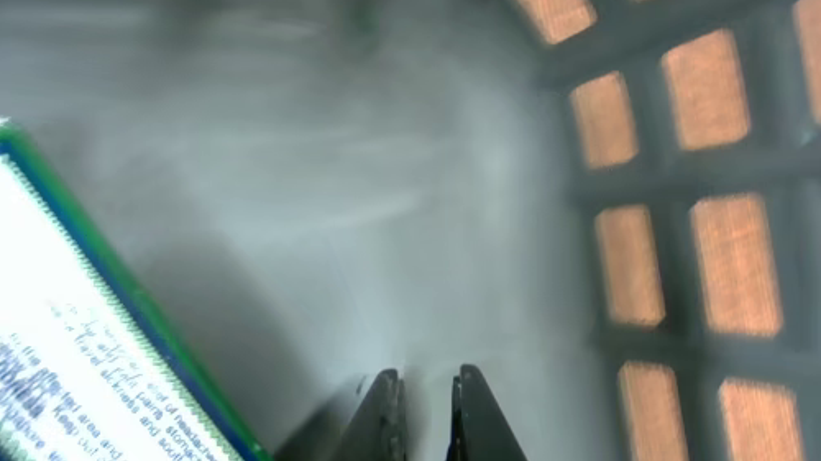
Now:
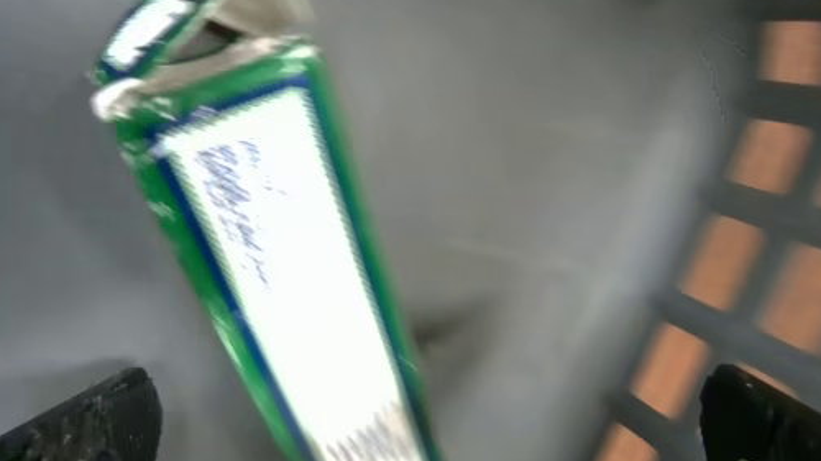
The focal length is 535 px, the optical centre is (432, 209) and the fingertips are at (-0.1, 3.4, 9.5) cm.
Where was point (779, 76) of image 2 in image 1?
[555, 35]
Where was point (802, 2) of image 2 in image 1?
out of view
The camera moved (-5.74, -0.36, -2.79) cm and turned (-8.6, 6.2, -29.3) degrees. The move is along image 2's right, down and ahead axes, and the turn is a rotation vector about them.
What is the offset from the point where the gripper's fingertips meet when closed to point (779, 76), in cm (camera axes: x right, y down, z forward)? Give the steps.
Same point in image 1: (555, 35)
Lens distortion: small
Corrected for the turn = (555, 35) rotated by (8.6, -6.2, 29.3) degrees = (593, 23)
Disparity in x = 593 - 779 = -186 px
Pixels from centre = 593 - 432 = 161 px
Depth = (focal length · move right - pixels from centre · move ahead) / disparity = (535 · (-5.74) - 161 · (-2.79)) / (-186) = (-3070.9 - (-449.19)) / (-186) = -2621.71 / (-186) = 14.1 cm
Right of the camera = (x - centre x) · depth / focal length = (779 - 432) · 14.1 / 535 = 9.1 cm
Down from the camera = (y - centre y) · depth / focal length = (76 - 209) · 14.1 / 535 = -3.5 cm
From the fingertips = (right, down, depth) - fingertips = (9.1, -3.5, 14.1) - (-0.1, 3.4, 9.5) = (9.2, -6.9, 4.6) cm
Between the fingers? no
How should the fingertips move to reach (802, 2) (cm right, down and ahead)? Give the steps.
Same point in image 1: out of view, so can't triangulate
Estimated depth ≈ 12.8 cm
Right of the camera ≈ 9.0 cm
Down from the camera ≈ -5.0 cm
From the fingertips = (right, down, depth) - fingertips = (9.0, -5.0, 12.8) - (-0.1, 3.4, 9.5) = (9.1, -8.4, 3.3) cm
Between the fingers? no
